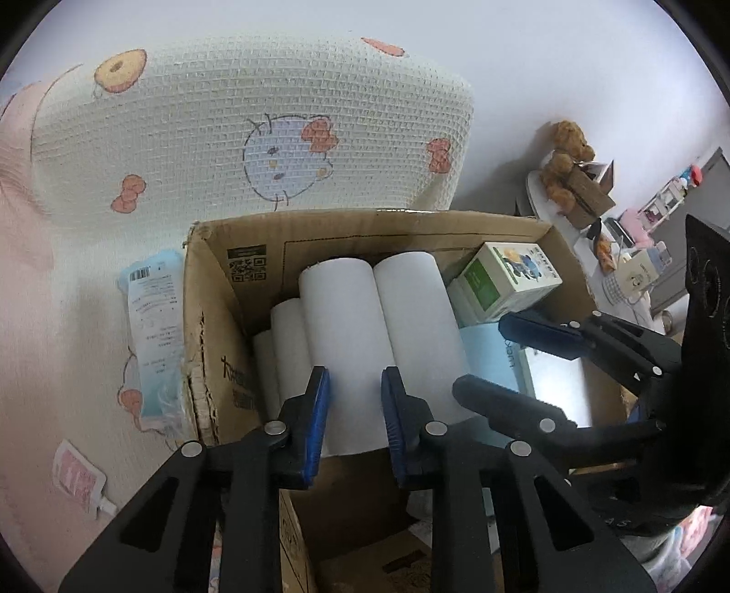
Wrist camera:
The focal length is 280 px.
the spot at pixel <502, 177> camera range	24.8 inches.
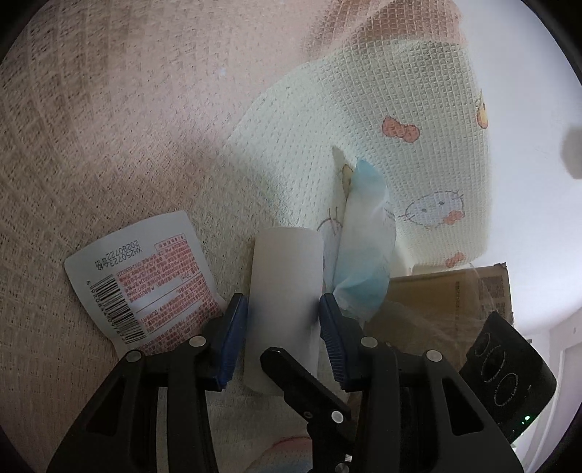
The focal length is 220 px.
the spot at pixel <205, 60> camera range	4.2 inches.
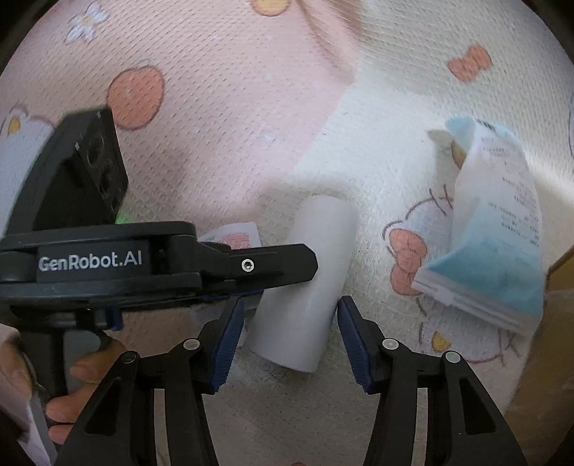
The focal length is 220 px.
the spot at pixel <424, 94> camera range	7.1 inches.
